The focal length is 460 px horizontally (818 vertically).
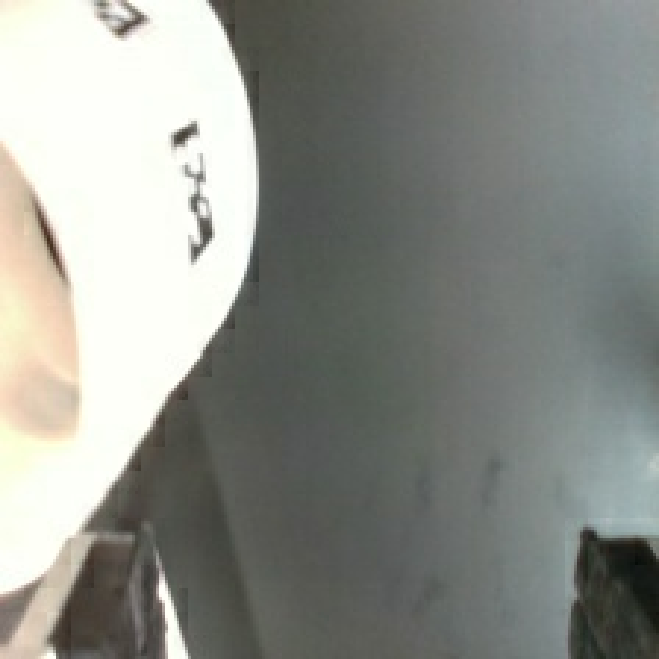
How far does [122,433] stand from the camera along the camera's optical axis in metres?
0.10

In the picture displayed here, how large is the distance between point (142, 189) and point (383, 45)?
9.9 cm

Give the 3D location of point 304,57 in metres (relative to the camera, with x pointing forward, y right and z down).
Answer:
(0.169, -0.011, -0.055)

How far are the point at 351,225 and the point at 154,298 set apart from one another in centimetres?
9.3

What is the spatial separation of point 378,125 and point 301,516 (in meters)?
0.10

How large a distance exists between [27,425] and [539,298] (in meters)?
0.18

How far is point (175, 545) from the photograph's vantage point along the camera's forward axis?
0.673ft

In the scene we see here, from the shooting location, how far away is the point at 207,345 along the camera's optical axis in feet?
0.62

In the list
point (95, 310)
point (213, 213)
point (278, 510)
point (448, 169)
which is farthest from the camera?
point (278, 510)

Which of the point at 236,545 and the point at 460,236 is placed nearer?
the point at 460,236

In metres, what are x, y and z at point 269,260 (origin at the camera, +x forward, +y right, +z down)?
(0.183, -0.026, -0.014)

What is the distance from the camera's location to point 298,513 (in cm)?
20.5

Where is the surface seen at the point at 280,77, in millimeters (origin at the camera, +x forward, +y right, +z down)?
(170, -20, -51)

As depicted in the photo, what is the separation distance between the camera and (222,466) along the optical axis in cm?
19.9

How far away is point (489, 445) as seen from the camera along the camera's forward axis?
202 mm

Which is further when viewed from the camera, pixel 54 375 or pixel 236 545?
pixel 236 545

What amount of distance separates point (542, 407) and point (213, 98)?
5.91 inches

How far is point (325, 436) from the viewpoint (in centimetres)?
19.8

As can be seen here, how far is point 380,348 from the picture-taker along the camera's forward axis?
0.19 m

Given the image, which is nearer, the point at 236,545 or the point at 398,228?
the point at 398,228

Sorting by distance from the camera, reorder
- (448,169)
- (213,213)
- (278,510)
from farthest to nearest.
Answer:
(278,510), (448,169), (213,213)

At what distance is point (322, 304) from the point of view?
187mm

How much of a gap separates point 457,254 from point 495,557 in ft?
0.28
